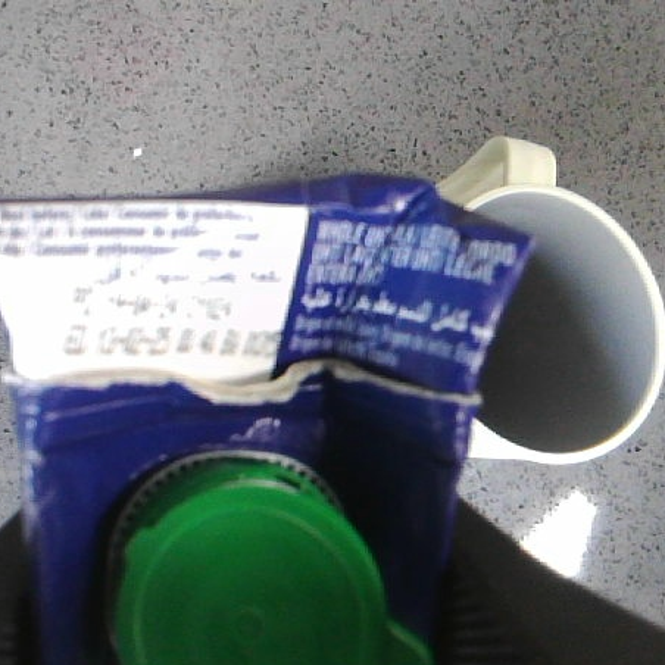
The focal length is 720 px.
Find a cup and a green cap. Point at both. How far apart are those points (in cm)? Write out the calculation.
Cup: pixel (578, 353), depth ≈ 25.0 cm
Green cap: pixel (250, 603), depth ≈ 7.7 cm
Difference in the image plane ≈ 11.4 cm
Depth difference = 25.0 - 7.7 = 17.3 cm
Straight-line distance = sqrt(difference in the image plane^2 + depth difference^2) = sqrt(11.4^2 + 17.3^2) = 20.7 cm
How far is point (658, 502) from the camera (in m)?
0.32
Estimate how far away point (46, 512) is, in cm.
7.9
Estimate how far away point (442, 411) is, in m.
0.08
